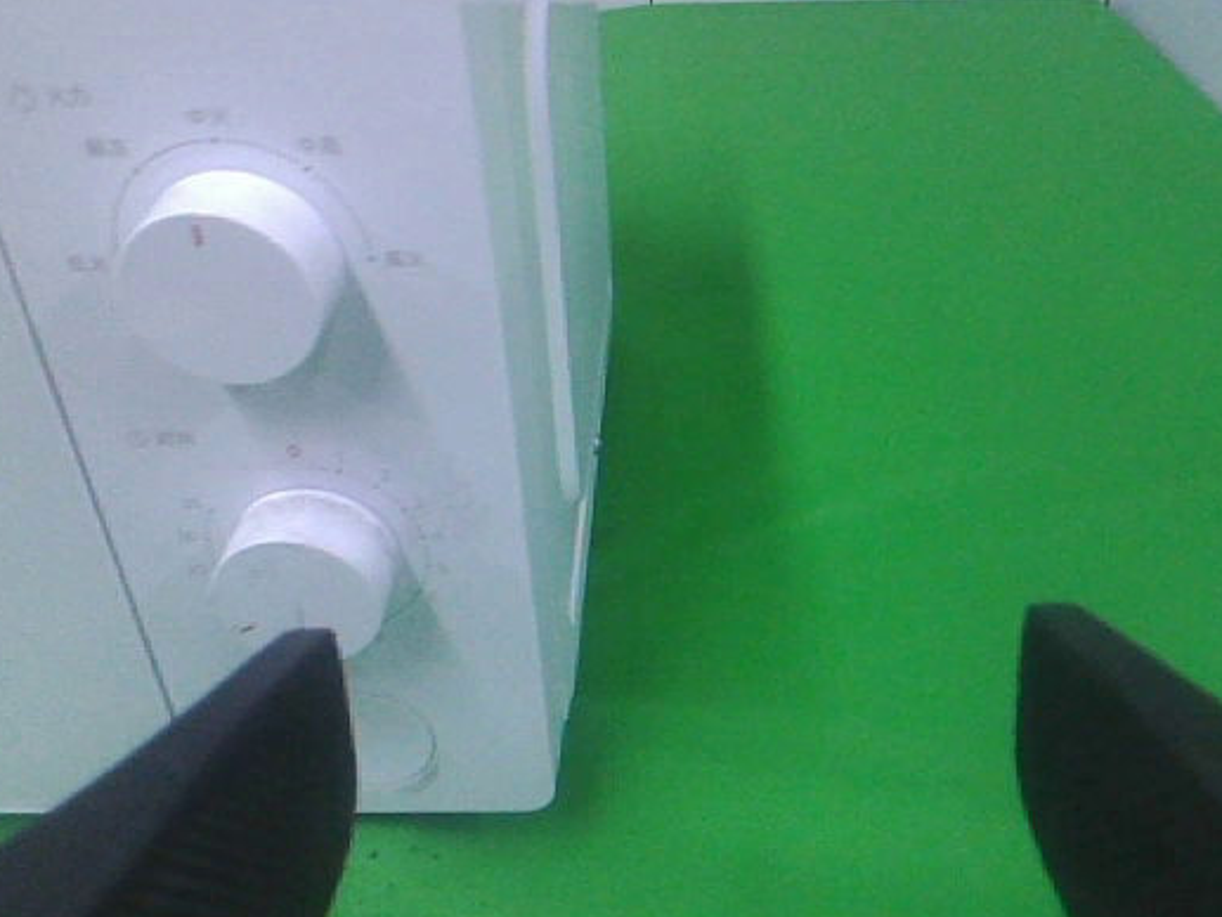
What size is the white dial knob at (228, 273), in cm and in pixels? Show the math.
True size: about 4.0 cm
Edge pixels: (181, 367), (273, 184)
Apparent size = sqrt((273 - 181)^2 + (367 - 184)^2) = 205 px
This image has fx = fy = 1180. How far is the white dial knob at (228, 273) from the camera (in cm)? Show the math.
Distance from the camera = focal length * true size / apparent size = 1180 * 4.0 / 205 = 23.0 cm
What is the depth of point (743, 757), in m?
0.351
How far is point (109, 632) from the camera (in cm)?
28.1
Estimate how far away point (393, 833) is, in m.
0.320
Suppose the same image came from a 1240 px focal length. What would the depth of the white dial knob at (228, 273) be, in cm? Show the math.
Distance from the camera = focal length * true size / apparent size = 1240 * 4.0 / 205 = 24.2 cm
